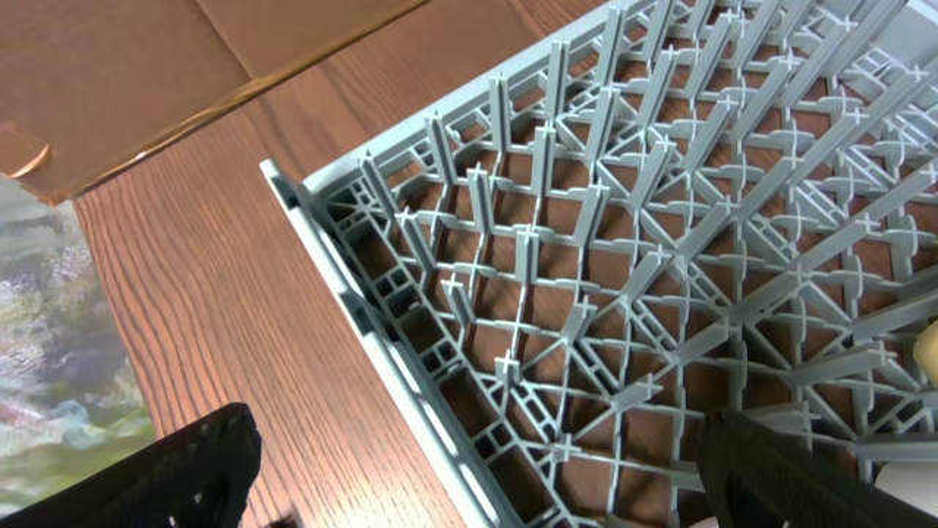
Do you know how far the fingertips are from the grey rack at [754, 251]?
Answer:
Around 13.2 in
